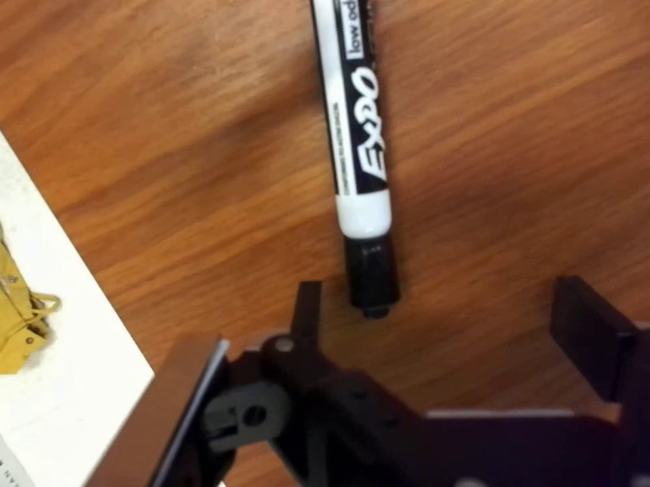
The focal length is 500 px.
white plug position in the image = can't see any white plug
